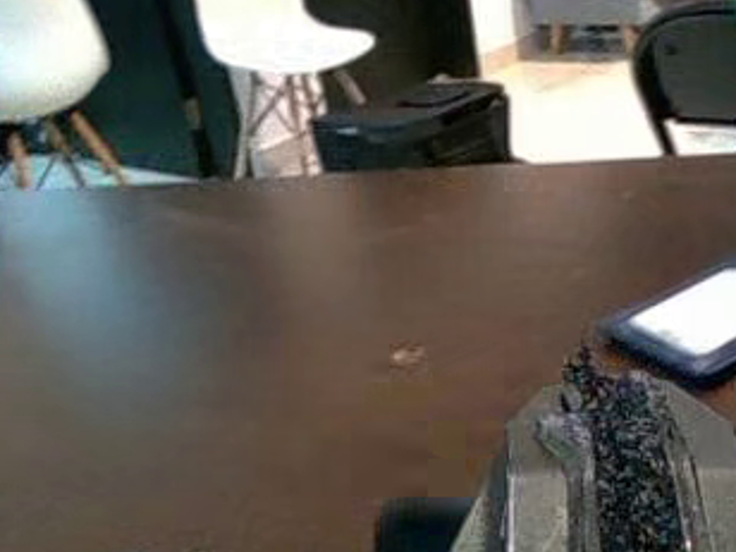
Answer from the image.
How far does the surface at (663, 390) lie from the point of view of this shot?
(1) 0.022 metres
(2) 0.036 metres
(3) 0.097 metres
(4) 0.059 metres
(3)
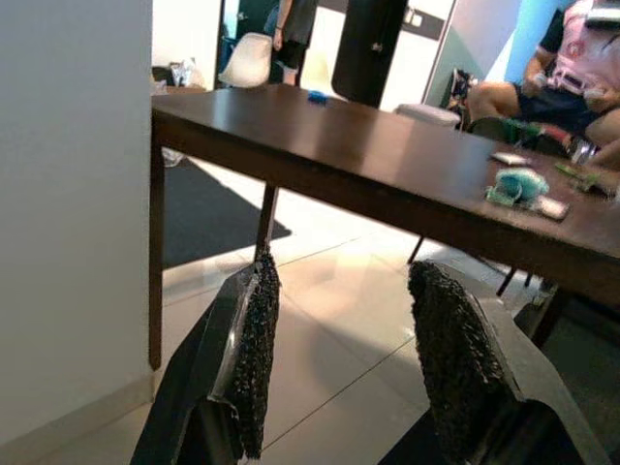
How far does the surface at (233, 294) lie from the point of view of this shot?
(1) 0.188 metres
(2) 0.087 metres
(2)
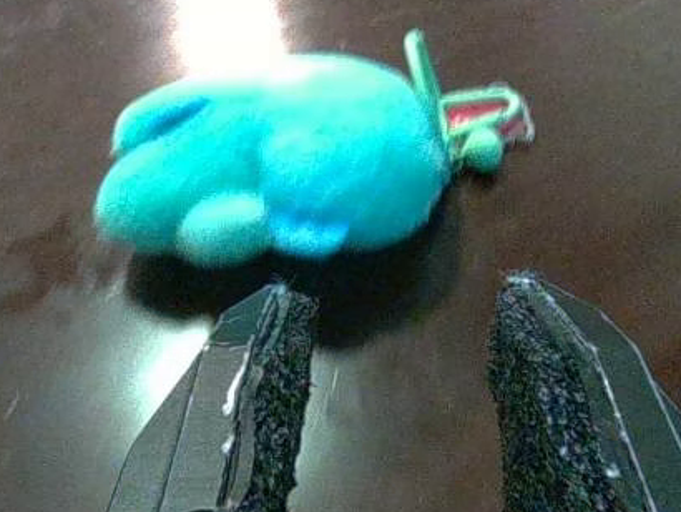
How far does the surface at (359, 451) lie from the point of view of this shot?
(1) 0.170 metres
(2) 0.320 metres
(1)
